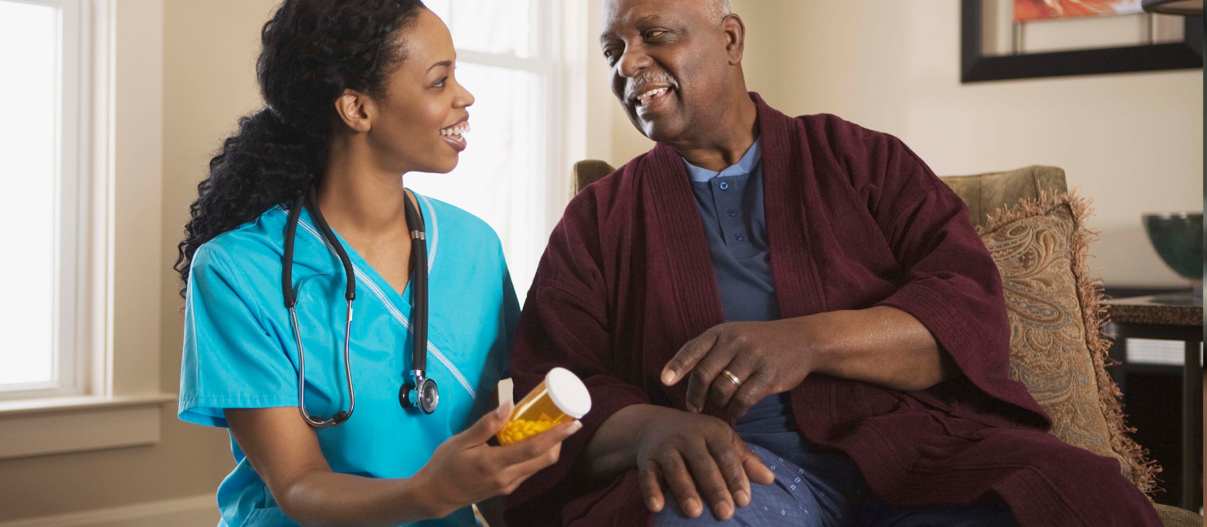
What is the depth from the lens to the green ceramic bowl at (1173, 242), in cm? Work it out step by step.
Opposite edges: (1185, 212), (1185, 278)
Real size across the view ≈ 16.6 cm
Apparent size = 278 − 212 = 66 px
Focal length ≈ 890 px
Distance from the camera = focal length × real size ÷ apparent size = 890 × 16.6 ÷ 66 = 223.8 cm
